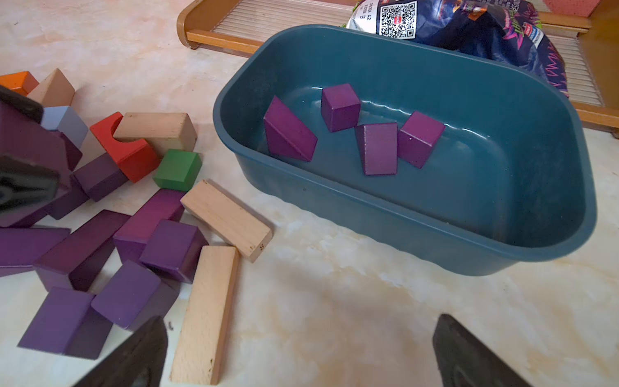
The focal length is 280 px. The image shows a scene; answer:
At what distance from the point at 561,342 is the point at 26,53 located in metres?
0.623

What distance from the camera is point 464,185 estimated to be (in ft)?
0.796

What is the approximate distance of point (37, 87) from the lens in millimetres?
262

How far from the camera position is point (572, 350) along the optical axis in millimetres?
184

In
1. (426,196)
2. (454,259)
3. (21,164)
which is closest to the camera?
(21,164)

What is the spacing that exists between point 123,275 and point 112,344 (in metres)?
0.045

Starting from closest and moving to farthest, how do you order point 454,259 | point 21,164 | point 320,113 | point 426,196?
point 21,164
point 454,259
point 426,196
point 320,113

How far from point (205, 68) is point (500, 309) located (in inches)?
14.41

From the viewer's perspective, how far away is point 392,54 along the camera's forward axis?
9.92 inches

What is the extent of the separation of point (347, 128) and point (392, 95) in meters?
0.056

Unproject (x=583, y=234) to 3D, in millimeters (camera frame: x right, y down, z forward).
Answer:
(141, 19, 149)

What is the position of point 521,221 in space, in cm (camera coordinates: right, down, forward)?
(15.4, 1.9, 21.0)

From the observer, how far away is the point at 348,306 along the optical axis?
19.3 cm

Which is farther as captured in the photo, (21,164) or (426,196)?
(426,196)

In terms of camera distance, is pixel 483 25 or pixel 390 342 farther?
pixel 483 25

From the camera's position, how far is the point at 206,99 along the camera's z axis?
302 millimetres

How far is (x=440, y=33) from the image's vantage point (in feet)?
0.817

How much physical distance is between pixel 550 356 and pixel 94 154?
1.266ft

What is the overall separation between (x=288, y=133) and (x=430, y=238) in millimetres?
137

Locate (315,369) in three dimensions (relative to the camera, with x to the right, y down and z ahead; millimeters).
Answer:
(3, 99, 174)

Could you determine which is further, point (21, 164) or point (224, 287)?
point (224, 287)

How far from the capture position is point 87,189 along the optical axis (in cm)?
21.9

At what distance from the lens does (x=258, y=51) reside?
0.235 m
